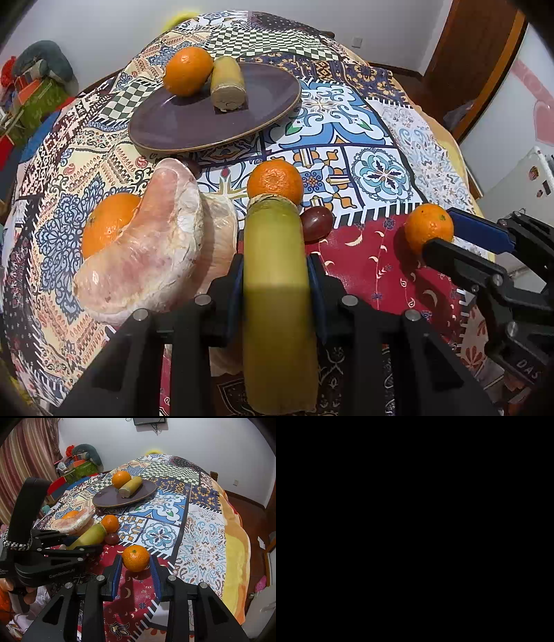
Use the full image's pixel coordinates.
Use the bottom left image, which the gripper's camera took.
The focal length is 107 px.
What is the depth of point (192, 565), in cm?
14.4
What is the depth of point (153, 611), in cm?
10.2
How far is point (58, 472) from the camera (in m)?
1.324
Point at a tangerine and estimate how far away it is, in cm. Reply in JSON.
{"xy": [135, 558], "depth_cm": 11.3}
